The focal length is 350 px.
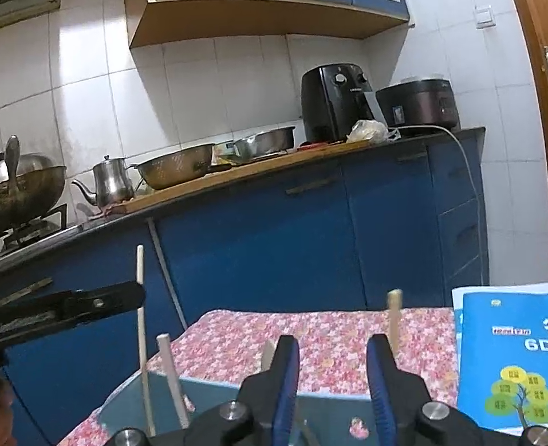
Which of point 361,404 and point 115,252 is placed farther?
point 115,252

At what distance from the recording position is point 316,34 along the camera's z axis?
139.0cm

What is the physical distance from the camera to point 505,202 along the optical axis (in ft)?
3.956

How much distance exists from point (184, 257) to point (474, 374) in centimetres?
54.1

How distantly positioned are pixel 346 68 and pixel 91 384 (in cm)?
114.5

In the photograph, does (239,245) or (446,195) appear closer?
(239,245)

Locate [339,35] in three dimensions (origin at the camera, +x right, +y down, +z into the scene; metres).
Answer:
(0.269, -0.874, 1.443)

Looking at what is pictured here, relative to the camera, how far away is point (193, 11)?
91.3 centimetres

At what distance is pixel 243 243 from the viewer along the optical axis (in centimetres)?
72.4

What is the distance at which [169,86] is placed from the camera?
1.120 m

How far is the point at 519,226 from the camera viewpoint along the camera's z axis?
1.174 m

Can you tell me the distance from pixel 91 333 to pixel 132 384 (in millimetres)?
424

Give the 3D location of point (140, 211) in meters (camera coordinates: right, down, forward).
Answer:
(-0.235, -0.023, 0.586)

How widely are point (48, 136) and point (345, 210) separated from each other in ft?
3.052

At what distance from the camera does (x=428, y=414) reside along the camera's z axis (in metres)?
0.067

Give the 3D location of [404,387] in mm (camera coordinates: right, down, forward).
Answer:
(34, 44, 83)

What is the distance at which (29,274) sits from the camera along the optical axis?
498mm

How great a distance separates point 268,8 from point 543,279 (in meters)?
1.481

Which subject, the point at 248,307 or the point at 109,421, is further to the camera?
the point at 248,307

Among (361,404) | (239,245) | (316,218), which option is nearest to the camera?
(361,404)

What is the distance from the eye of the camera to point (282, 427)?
7.8 centimetres

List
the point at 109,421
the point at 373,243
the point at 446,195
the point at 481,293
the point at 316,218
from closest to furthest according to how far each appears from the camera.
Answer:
1. the point at 109,421
2. the point at 481,293
3. the point at 316,218
4. the point at 373,243
5. the point at 446,195

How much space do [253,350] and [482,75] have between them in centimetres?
133.6
